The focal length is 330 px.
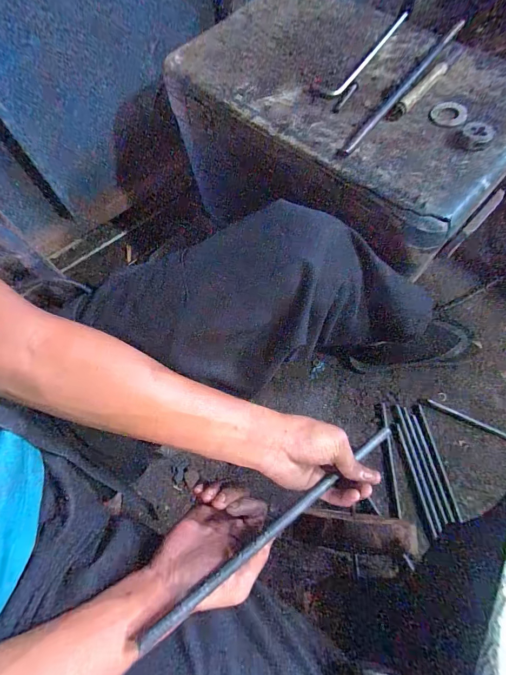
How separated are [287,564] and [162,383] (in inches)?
10.85

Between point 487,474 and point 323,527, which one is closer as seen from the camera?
point 323,527

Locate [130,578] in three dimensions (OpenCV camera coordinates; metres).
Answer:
(-0.113, 0.223, 0.302)

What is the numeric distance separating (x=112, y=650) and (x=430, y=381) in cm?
62.4

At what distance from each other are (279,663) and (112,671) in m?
0.145

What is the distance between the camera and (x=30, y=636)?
259mm

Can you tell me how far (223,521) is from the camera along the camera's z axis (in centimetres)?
35.2

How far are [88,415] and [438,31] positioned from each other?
642mm

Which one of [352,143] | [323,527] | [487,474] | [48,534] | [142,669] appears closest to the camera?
[142,669]

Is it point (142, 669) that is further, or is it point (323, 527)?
point (323, 527)

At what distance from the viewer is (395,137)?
404mm

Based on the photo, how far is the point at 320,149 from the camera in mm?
400

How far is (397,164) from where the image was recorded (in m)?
0.388

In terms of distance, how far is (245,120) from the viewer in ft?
1.449

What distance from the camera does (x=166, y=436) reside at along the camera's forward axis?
293mm

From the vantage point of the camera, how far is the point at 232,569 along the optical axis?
11.40 inches

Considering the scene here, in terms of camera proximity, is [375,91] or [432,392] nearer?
[375,91]

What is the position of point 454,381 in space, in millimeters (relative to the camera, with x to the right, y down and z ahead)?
(403, 88, 651)

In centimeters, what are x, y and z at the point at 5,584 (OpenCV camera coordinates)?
(-20.3, 20.2, 26.7)

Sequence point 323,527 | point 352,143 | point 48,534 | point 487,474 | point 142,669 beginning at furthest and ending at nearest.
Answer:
point 487,474
point 323,527
point 352,143
point 48,534
point 142,669

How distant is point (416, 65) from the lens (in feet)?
1.414

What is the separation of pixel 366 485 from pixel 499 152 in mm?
401

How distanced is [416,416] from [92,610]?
1.936 feet
